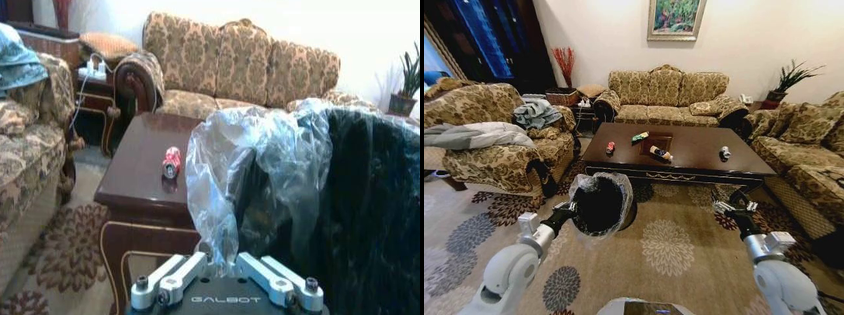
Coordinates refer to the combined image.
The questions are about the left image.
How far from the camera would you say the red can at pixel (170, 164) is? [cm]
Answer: 97.4 centimeters.
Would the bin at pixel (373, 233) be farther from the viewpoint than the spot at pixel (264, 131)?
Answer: Yes.
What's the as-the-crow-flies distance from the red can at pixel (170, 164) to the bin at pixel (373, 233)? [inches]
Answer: 31.5 inches.
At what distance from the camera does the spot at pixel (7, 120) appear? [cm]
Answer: 113.1 centimeters.
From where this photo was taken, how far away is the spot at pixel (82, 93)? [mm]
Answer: 2000 millimeters.
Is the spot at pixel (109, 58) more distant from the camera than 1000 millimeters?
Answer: Yes.
